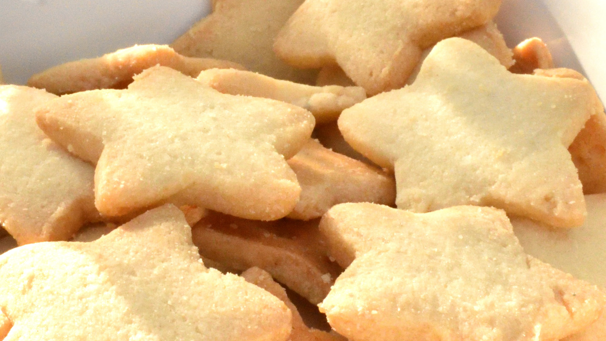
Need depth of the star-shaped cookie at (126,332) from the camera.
10.1in
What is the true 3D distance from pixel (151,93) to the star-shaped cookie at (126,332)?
2.0in
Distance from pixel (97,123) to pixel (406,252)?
2.1in
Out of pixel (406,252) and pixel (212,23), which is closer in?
pixel (406,252)
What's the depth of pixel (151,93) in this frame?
11.6in
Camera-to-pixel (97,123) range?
11.2in
